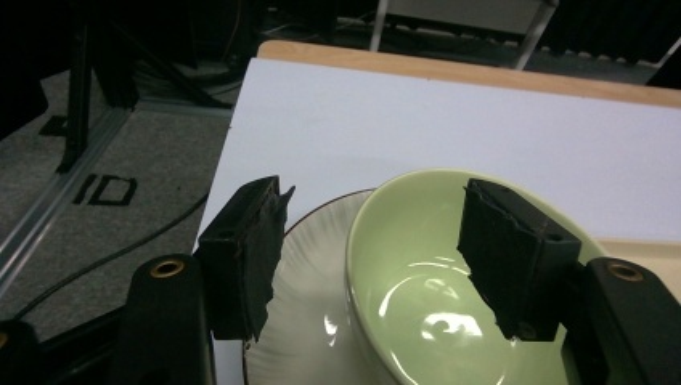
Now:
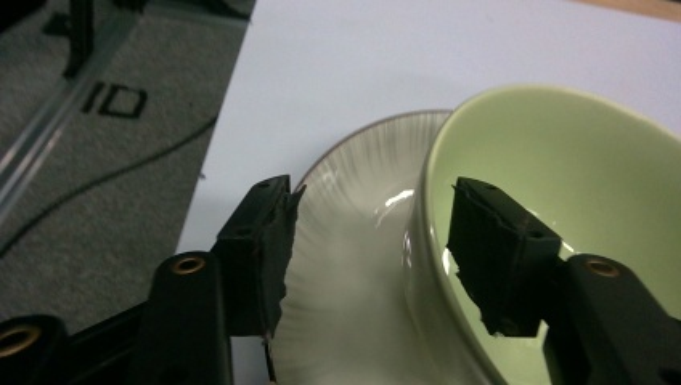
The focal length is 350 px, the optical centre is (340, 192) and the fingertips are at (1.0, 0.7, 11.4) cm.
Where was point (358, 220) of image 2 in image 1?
[321, 282]
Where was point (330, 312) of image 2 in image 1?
[299, 356]
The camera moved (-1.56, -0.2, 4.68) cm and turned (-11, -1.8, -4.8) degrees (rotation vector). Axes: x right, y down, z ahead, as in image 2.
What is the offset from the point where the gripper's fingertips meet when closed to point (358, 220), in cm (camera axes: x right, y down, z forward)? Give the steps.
Match in image 1: (321, 282)
Lens distortion: small
Corrected for the turn = (321, 282) rotated by (11, 1.8, 4.8) degrees = (328, 212)
Shift in x = 328 − 358 = -30 px
Pixels from centre = 328 − 340 = -12 px
Depth = (focal length × move right − pixels from centre × move ahead) ÷ shift = (350 × (-1.56) − (-12) × 4.68) ÷ (-30) = (-546 − (-56.16)) ÷ (-30) = -489.84 ÷ (-30) = 16.3 cm
Right of the camera = (x − centre x) × depth ÷ focal length = (358 − 340) × 16.3 ÷ 350 = 0.8 cm
Down from the camera = (y − centre y) × depth ÷ focal length = (220 − 192) × 16.3 ÷ 350 = 1.3 cm
From the fingertips = (right, down, depth) − fingertips = (0.8, 1.3, 16.3) − (1.0, 0.7, 11.4) = (-0.2, 0.6, 4.9) cm
Would closing now pinch that exact spot? no
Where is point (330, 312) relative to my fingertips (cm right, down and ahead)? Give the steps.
Match in image 1: (299, 356)
Lens distortion: small
Corrected for the turn = (299, 356) rotated by (11, 1.8, 4.8) degrees = (303, 276)
Shift in y = 276 − 312 = -36 px
Pixels from centre = 276 − 192 = 84 px
Depth = (focal length × move down − pixels from centre × move ahead) ÷ shift = (350 × (-0.2) − 84 × 4.68) ÷ (-36) = (-70 − 393.12) ÷ (-36) = -463.12 ÷ (-36) = 12.9 cm
Right of the camera = (x − centre x) × depth ÷ focal length = (330 − 340) × 12.9 ÷ 350 = -0.4 cm
Down from the camera = (y − centre y) × depth ÷ focal length = (312 − 192) × 12.9 ÷ 350 = 4.4 cm
From the fingertips = (right, down, depth) − fingertips = (-0.4, 4.4, 12.9) − (1.0, 0.7, 11.4) = (-1.4, 3.7, 1.5) cm
Would closing now pinch that exact spot? no
